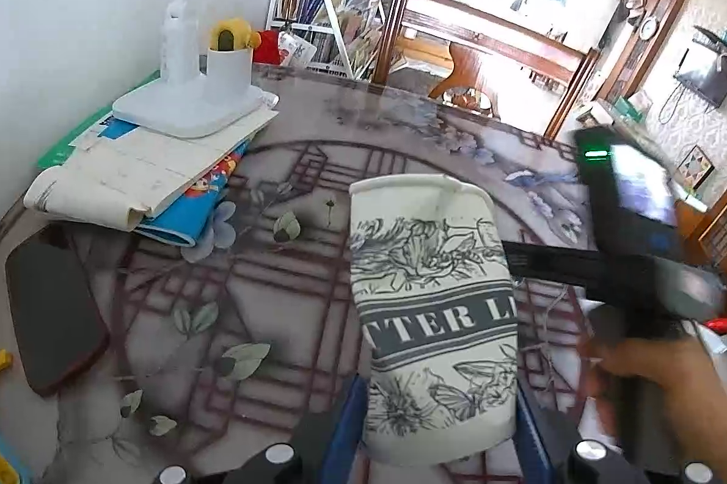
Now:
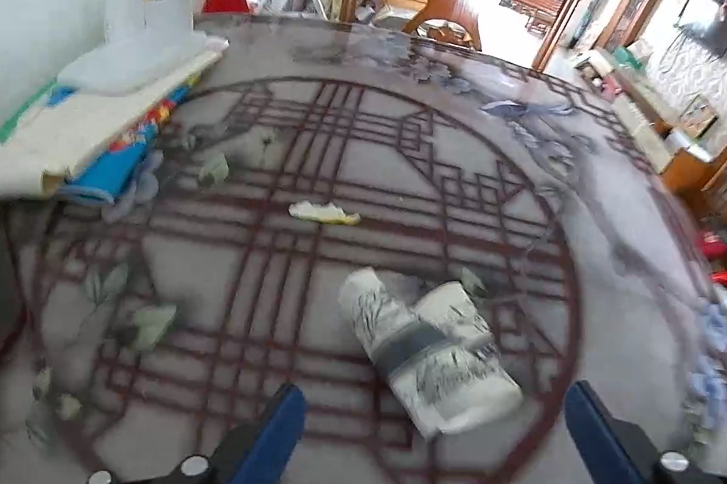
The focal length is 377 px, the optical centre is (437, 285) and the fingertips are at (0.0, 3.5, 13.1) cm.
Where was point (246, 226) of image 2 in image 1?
[324, 280]
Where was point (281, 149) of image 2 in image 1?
[344, 212]
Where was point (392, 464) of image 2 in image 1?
[454, 470]
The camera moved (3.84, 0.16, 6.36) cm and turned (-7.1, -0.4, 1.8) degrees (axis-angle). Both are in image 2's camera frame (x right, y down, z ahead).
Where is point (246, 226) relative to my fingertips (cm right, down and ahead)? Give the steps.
In image 1: (324, 280)
Lens distortion: too large to triangulate
Estimated depth ≈ 22.7 cm
Right of the camera ≈ -12.8 cm
Down from the camera ≈ -3.9 cm
From the fingertips = (right, down, depth) - fingertips = (-12.8, -3.9, 22.7) - (0.0, 3.5, 13.1) = (-12.8, -7.4, 9.6) cm
Between the fingers? no
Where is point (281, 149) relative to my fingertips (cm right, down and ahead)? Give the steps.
In image 1: (344, 212)
Lens distortion: too large to triangulate
Estimated depth ≈ 27.8 cm
Right of the camera ≈ -12.9 cm
Down from the camera ≈ -11.2 cm
From the fingertips = (right, down, depth) - fingertips = (-12.9, -11.2, 27.8) - (0.0, 3.5, 13.1) = (-12.9, -14.7, 14.7) cm
Between the fingers? no
